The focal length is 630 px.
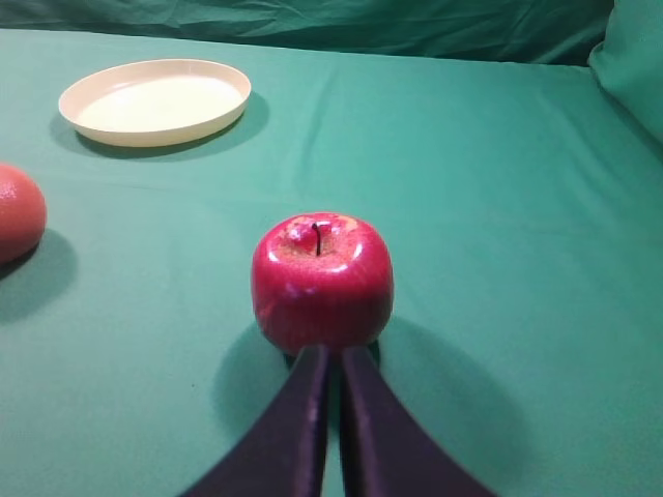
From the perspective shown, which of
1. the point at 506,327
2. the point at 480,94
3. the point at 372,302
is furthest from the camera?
the point at 480,94

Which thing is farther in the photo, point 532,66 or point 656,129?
point 532,66

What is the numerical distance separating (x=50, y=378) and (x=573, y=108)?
496 mm

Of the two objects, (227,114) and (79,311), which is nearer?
(79,311)

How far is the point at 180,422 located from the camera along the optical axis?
284mm

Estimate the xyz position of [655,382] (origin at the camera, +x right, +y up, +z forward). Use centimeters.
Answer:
(16.0, -5.5, 30.3)

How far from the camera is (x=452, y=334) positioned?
0.33m

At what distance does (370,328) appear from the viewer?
0.25 meters

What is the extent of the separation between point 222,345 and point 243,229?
11.2cm

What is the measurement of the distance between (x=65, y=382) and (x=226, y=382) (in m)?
0.08

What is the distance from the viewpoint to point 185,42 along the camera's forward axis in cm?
74.3

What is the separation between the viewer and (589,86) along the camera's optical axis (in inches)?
24.61

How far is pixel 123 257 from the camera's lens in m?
0.39

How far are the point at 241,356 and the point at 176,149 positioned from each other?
248mm

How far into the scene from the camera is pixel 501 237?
40.7cm

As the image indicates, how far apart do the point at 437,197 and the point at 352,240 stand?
208 mm

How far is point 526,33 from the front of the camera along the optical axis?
0.68m

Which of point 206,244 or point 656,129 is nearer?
point 206,244

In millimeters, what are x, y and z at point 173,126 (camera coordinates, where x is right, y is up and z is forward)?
(-127, 121, 548)

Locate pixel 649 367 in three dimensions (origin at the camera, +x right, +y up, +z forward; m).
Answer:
(0.161, -0.049, 0.311)

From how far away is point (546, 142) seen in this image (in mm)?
524

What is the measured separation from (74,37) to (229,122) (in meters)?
0.33

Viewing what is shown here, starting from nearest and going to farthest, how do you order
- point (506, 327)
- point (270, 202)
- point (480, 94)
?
point (506, 327) < point (270, 202) < point (480, 94)
